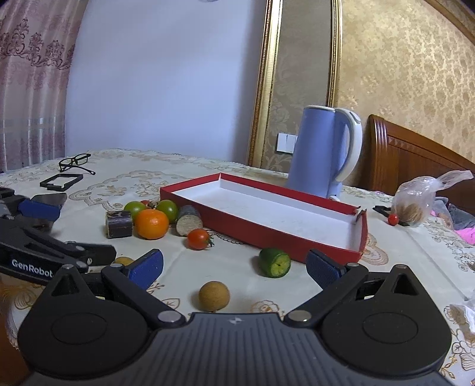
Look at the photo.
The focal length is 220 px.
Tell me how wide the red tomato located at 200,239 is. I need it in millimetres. 29
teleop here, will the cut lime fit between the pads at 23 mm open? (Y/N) N
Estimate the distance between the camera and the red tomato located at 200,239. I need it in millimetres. 259
